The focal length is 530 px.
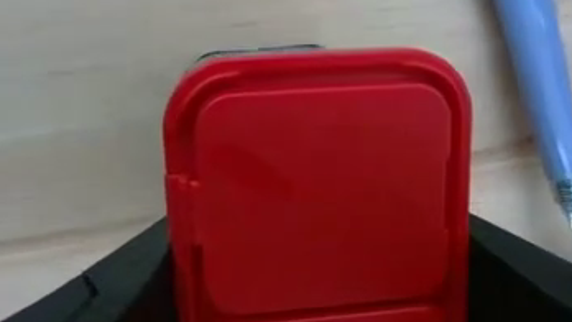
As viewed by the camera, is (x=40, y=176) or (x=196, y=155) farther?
(x=40, y=176)

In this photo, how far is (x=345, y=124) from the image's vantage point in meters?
0.08

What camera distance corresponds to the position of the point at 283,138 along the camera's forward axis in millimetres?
77

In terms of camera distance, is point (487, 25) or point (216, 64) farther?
point (487, 25)

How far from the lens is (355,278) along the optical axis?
8.3 centimetres

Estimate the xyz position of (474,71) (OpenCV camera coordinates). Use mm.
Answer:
(59, -28, 169)

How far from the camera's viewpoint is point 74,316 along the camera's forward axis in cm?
6.3

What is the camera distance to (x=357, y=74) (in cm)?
7.8

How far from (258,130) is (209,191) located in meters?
0.01

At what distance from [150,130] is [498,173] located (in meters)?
0.11

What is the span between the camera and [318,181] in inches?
3.10

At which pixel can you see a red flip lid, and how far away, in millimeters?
(316, 229), 80 millimeters

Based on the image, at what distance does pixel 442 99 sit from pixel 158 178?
10.7 centimetres

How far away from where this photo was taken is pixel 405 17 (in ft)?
0.53

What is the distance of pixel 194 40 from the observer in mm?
155

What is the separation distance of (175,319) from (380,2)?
113 millimetres

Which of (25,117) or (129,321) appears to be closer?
(129,321)

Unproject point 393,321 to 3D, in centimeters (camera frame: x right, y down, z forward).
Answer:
(1.7, 2.5, 8.6)
